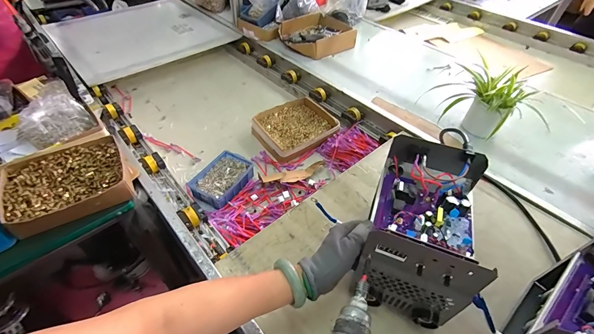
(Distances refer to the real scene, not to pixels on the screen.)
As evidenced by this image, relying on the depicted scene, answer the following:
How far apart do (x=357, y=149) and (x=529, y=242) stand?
429 mm

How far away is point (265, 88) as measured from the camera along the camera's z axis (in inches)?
42.54

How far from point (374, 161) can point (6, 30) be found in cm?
147.9

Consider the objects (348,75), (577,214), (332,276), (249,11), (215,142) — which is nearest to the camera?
(332,276)

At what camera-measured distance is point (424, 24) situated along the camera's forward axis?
58.62 inches

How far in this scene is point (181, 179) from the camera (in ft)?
2.600

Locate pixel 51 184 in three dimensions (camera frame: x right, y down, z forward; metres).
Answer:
(-0.513, 0.037, 0.618)

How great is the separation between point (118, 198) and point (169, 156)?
260mm

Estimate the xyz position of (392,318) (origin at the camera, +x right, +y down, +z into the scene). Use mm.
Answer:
(156, 246, 480)

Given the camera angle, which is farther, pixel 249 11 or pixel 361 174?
pixel 249 11

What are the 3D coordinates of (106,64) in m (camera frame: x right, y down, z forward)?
(-0.663, -0.356, 1.029)

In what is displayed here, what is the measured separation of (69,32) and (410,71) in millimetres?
1463

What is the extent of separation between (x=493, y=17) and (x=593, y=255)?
145.7 cm

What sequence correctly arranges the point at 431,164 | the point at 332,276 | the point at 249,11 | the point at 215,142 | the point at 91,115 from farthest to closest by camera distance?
the point at 249,11 > the point at 215,142 > the point at 91,115 > the point at 431,164 > the point at 332,276

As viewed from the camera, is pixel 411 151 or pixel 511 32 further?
pixel 511 32

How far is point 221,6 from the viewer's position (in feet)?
4.629

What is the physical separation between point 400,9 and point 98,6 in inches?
60.73

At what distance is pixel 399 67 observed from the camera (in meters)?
1.152

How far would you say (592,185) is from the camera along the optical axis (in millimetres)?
708

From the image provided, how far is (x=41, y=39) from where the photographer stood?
89.3 centimetres

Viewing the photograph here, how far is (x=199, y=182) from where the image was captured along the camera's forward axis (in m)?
0.734

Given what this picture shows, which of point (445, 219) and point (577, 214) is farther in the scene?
point (577, 214)

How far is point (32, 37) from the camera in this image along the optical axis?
2.856ft
